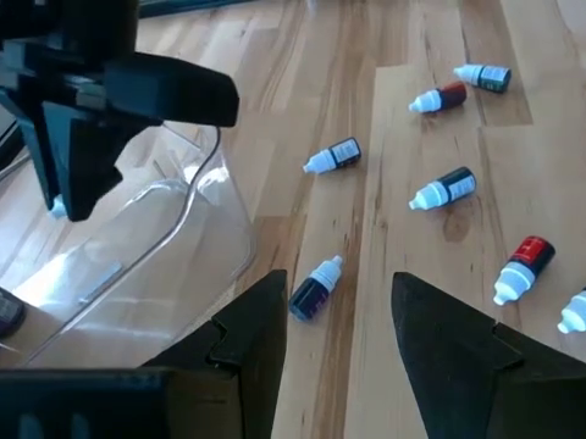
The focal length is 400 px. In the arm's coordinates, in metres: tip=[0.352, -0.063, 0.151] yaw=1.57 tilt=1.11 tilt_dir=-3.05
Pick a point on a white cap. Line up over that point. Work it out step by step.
White cap: at (518, 278)
Going straight down, the gripper lands at: (376, 435)
Gap right in the image ≈ 0.092 m
Gap up in the image ≈ 0.073 m
Image right, in the arm's axes = (cos(yaw), sin(yaw)) = (cos(1.57), sin(1.57)) = (0.001, 1.000)
Image up, in the arm's axes = (-sin(yaw), cos(yaw)) = (-1.000, 0.001)
Move = gap right × image right + gap up × image up = 0.092 × (0.001, 1.000) + 0.073 × (-1.000, 0.001) = (-0.073, 0.092) m
Target = tip + move = (0.352, -0.063) + (-0.073, 0.092) = (0.279, 0.029) m
Distance to move = √((-0.073)² + 0.092²) = 0.117 m
Lined up before moving (within 0.02 m)? 0.117 ≥ 0.02, so no
